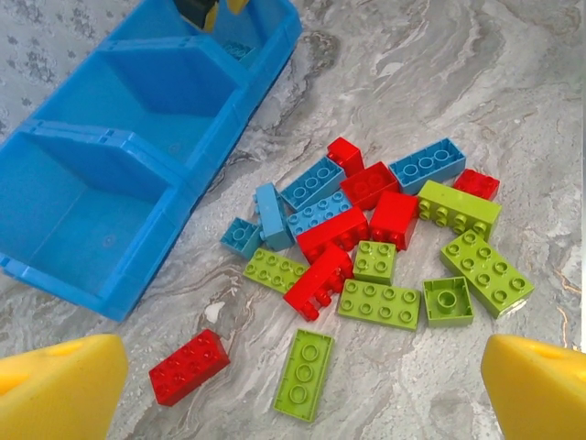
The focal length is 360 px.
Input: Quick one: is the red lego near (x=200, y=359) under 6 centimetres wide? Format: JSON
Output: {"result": true}
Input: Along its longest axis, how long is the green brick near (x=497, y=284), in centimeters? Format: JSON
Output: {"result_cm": 6.4}
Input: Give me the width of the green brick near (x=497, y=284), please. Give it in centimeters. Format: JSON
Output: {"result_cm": 3.3}
